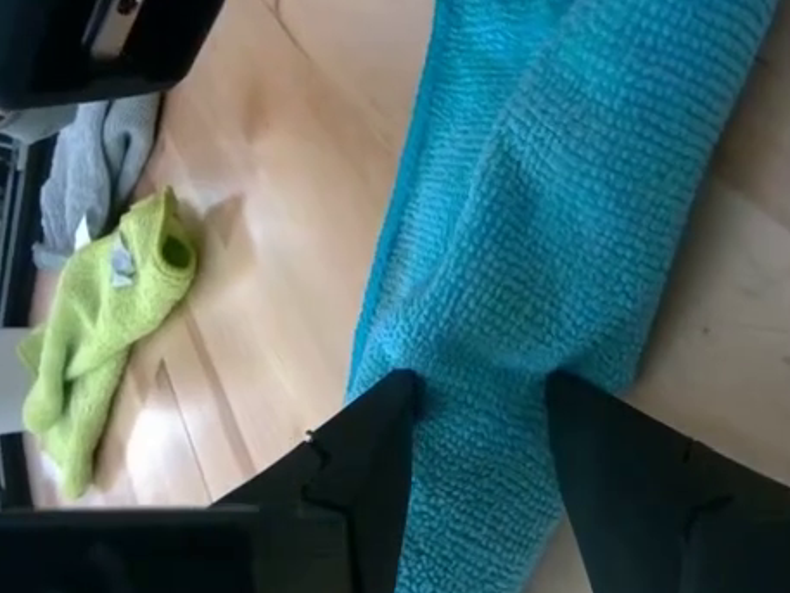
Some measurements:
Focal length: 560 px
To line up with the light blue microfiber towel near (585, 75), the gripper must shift right.
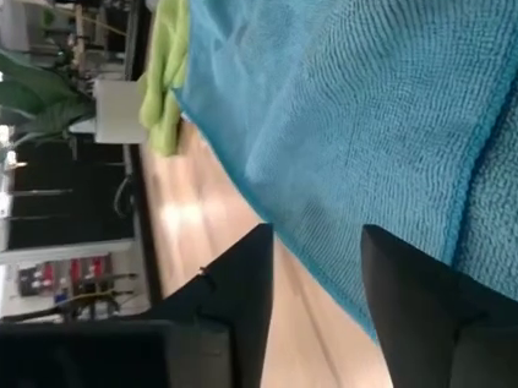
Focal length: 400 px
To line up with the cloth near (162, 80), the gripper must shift left.
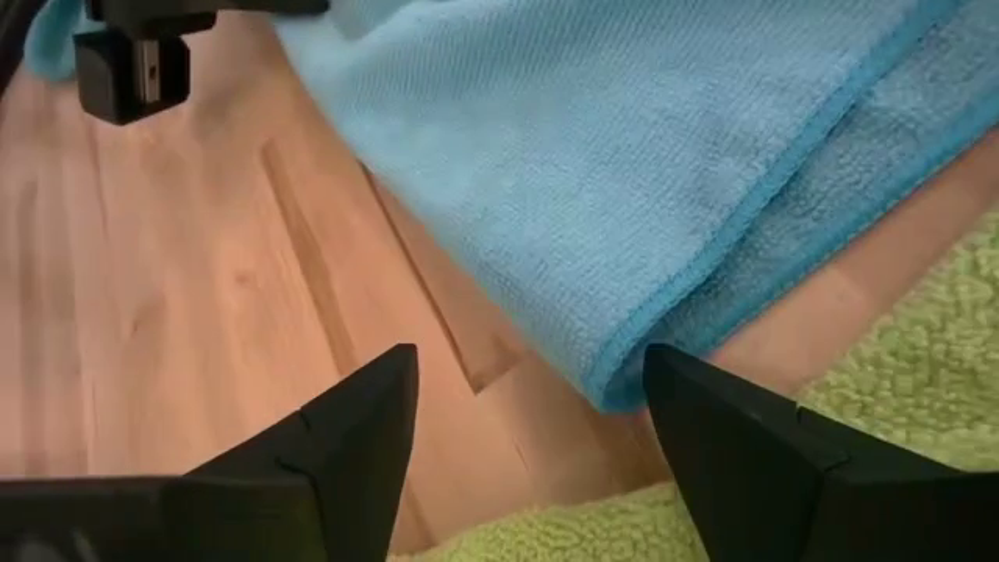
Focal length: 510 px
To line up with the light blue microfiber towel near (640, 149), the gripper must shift right.
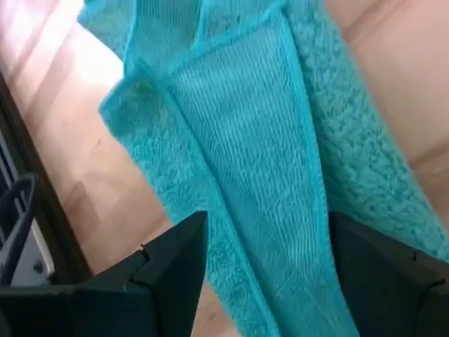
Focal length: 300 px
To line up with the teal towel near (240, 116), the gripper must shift left.
